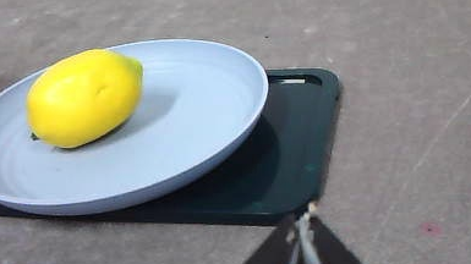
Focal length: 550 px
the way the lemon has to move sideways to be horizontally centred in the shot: right.
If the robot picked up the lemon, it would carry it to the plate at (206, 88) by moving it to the right in the frame.
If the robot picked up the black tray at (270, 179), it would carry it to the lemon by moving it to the left in the frame.
